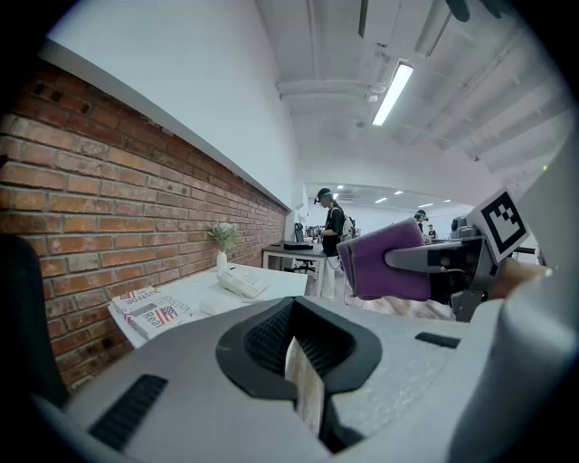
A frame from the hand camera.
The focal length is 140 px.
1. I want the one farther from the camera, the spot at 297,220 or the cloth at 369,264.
spot at 297,220
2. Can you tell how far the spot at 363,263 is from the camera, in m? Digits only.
0.189
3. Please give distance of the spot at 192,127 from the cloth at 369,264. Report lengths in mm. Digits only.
742
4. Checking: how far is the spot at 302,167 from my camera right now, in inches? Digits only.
118.7
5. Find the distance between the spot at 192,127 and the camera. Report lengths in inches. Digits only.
16.2
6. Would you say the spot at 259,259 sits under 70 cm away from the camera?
no
